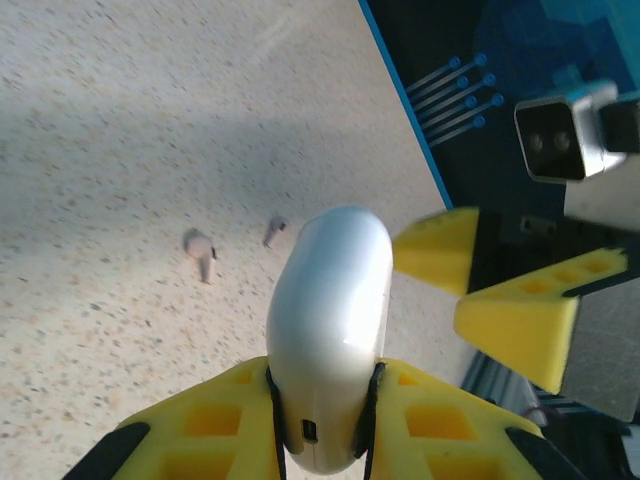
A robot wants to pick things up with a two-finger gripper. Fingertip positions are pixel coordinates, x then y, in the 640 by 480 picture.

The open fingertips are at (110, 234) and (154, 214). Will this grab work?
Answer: No

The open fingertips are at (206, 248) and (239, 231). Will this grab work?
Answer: No

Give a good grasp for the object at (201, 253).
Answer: [[184, 270], [220, 249]]

